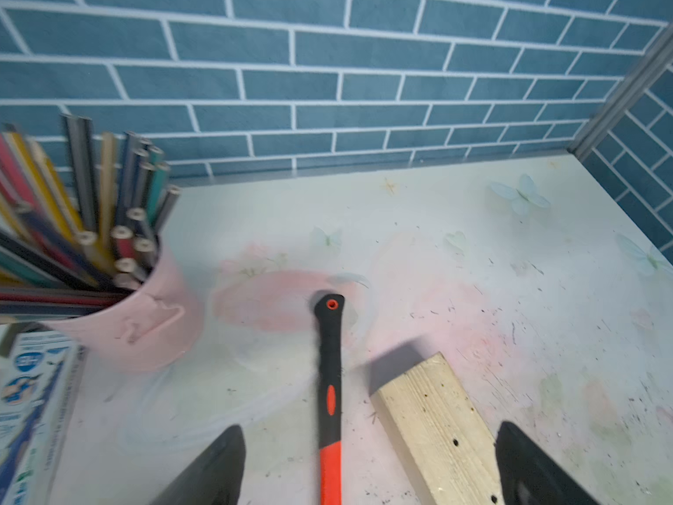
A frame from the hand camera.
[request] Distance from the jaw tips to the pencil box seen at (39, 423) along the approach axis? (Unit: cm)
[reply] Something like 9.1 cm.
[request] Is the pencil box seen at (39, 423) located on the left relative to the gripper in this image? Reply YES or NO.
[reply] YES
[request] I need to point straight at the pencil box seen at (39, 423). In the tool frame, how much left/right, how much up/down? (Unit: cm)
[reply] In the end effector's frame, pointing the fingers straight at the pencil box seen at (39, 423) calls for a shift of 26.2 cm left and 12.3 cm down.
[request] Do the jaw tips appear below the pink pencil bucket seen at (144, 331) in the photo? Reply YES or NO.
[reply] YES.
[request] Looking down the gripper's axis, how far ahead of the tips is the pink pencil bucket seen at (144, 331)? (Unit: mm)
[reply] Around 120 mm forward.
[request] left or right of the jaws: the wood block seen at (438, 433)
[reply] right
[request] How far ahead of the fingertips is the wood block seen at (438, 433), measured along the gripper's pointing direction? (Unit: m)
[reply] That'd be 0.111 m.
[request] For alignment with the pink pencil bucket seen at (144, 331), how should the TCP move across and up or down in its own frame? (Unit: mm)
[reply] The gripper should go 176 mm left and 61 mm down.
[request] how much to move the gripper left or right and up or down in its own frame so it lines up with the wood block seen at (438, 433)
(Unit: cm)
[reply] In the gripper's own frame, pointing the fingers straight at the wood block seen at (438, 433) calls for a shift of 6.4 cm right and 16.4 cm down.
